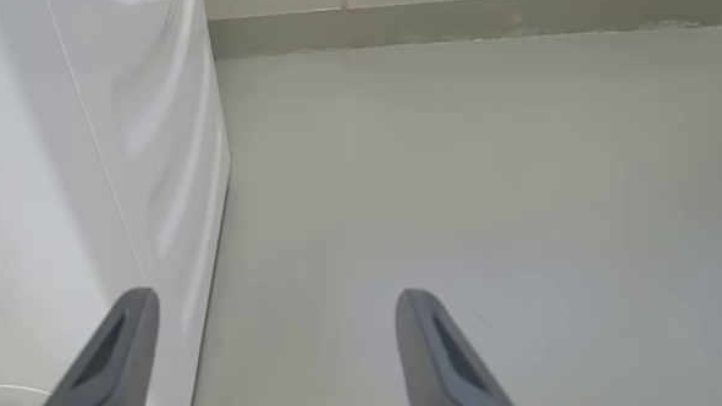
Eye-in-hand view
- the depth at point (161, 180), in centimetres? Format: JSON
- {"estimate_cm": 42.5}
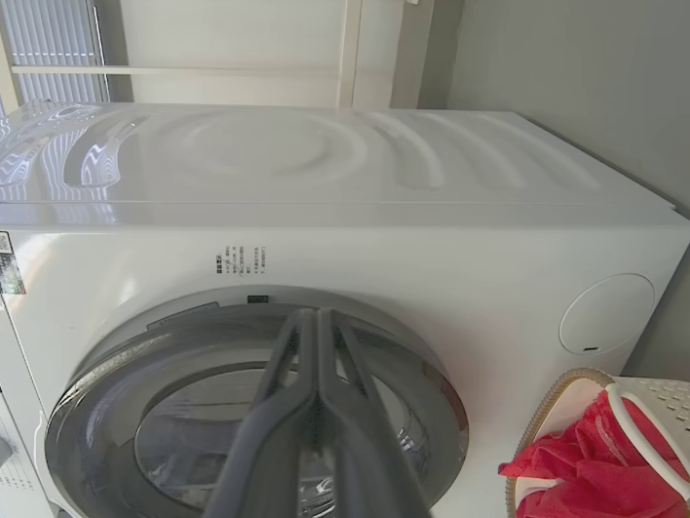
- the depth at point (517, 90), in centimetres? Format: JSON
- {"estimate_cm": 79.0}
